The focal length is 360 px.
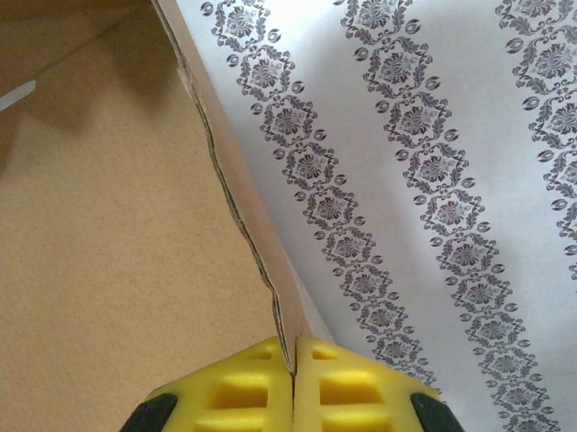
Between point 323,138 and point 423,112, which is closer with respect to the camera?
point 423,112

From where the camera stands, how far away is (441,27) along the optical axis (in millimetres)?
359

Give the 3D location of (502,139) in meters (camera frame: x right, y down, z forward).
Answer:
(0.229, -0.082, 0.386)

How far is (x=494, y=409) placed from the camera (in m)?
0.523

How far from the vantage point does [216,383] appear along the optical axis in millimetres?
70

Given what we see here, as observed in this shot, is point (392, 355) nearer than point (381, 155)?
No

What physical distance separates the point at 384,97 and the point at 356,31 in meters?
0.075

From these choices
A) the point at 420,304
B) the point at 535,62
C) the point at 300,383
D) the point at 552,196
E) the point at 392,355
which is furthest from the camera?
the point at 392,355

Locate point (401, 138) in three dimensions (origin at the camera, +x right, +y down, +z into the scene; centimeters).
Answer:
(12.7, -8.8, 40.9)

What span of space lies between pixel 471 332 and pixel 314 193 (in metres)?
0.286

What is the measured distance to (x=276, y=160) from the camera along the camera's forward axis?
451 millimetres

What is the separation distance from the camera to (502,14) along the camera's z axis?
344 mm

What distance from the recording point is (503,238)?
0.425 meters

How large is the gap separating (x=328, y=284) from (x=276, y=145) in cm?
20.5

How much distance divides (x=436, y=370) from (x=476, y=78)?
0.397 meters

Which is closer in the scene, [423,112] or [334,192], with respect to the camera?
[423,112]

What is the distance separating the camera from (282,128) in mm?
434

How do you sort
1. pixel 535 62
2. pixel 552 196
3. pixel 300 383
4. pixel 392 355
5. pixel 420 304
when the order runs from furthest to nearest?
pixel 392 355
pixel 420 304
pixel 552 196
pixel 535 62
pixel 300 383

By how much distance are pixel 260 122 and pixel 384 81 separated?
0.150m

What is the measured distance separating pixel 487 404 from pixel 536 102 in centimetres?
42.4

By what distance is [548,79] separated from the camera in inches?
14.00

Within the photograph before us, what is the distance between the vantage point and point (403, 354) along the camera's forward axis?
52.4cm

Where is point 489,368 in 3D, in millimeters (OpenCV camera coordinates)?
(281, 213, 498)
